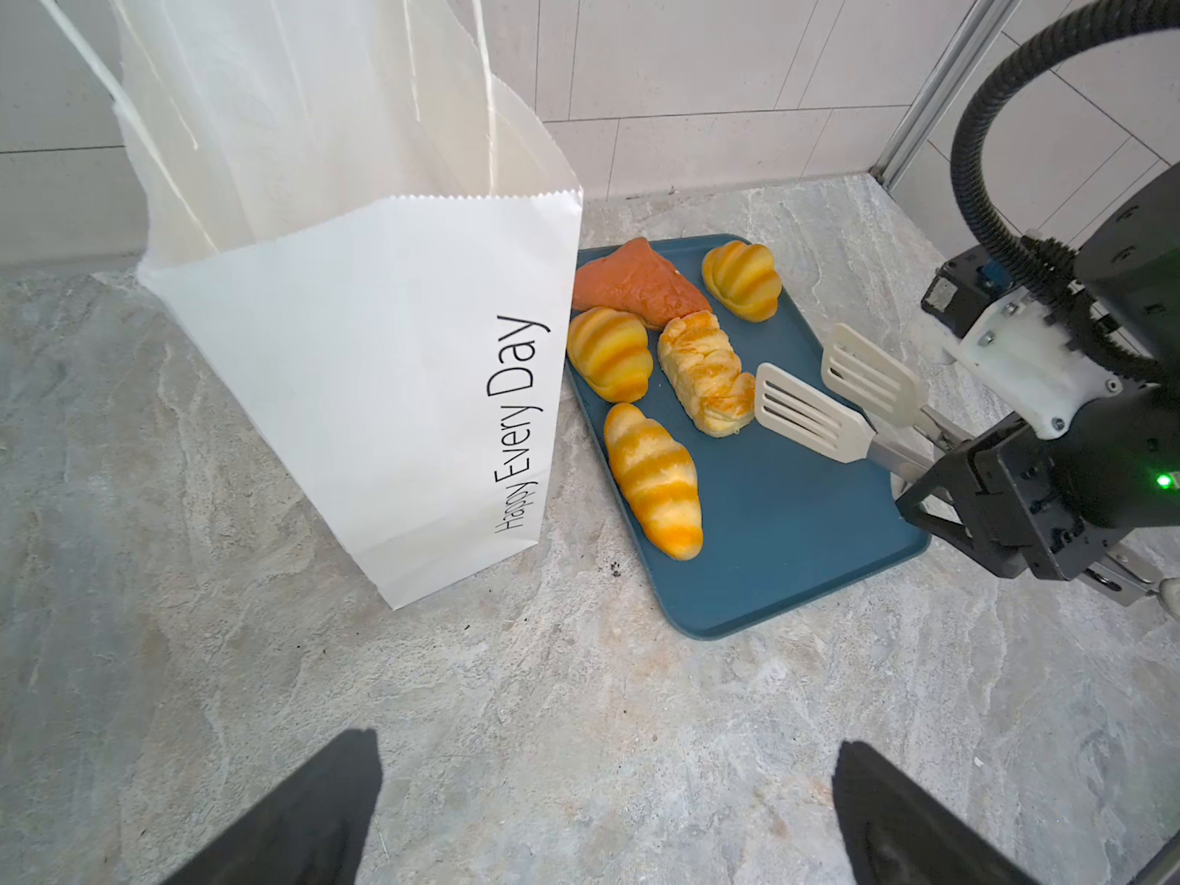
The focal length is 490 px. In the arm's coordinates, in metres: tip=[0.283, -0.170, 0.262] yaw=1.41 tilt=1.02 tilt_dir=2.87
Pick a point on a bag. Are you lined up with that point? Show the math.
Bag: at (384, 327)
Going straight down, the gripper lands at: (530, 782)
Offset right in the picture ≈ -0.065 m
Offset up in the picture ≈ 0.109 m
Picture right, in the arm's axes = (cos(yaw), sin(yaw)) = (cos(1.41), sin(1.41)) = (0.160, 0.987)
Picture up, in the arm's axes = (-sin(yaw), cos(yaw)) = (-0.987, 0.160)
Move = offset right · picture right + offset up · picture up = -0.065 · (0.160, 0.987) + 0.109 · (-0.987, 0.160) = (-0.118, -0.047) m
New position = tip + move = (0.283, -0.170) + (-0.118, -0.047) = (0.165, -0.217) m
Distance to move = √((-0.118)² + (-0.047)²) = 0.127 m
Lined up (within 0.02 m)? 0.127 ≥ 0.02, so no
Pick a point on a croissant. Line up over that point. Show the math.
Croissant: at (655, 471)
Going straight down, the gripper lands at: (530, 782)
Offset right in the picture ≈ 0.080 m
Offset up in the picture ≈ 0.194 m
Picture right, in the arm's axes = (cos(yaw), sin(yaw)) = (cos(1.41), sin(1.41)) = (0.160, 0.987)
Picture up, in the arm's axes = (-sin(yaw), cos(yaw)) = (-0.987, 0.160)
Move = offset right · picture right + offset up · picture up = 0.080 · (0.160, 0.987) + 0.194 · (-0.987, 0.160) = (-0.179, 0.110) m
New position = tip + move = (0.283, -0.170) + (-0.179, 0.110) = (0.104, -0.060) m
Distance to move = √((-0.179)² + 0.110²) = 0.210 m
Already lined up (within 0.02 m)? 0.210 ≥ 0.02, so no
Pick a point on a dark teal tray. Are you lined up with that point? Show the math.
Dark teal tray: at (802, 523)
Going straight down, the gripper lands at: (530, 782)
Offset right in the picture ≈ 0.221 m
Offset up in the picture ≈ 0.179 m
Picture right, in the arm's axes = (cos(yaw), sin(yaw)) = (cos(1.41), sin(1.41)) = (0.160, 0.987)
Picture up, in the arm's axes = (-sin(yaw), cos(yaw)) = (-0.987, 0.160)
Move = offset right · picture right + offset up · picture up = 0.221 · (0.160, 0.987) + 0.179 · (-0.987, 0.160) = (-0.141, 0.247) m
New position = tip + move = (0.283, -0.170) + (-0.141, 0.247) = (0.142, 0.077) m
Distance to move = √((-0.141)² + 0.247²) = 0.284 m
Lined up (within 0.02 m)? 0.284 ≥ 0.02, so no
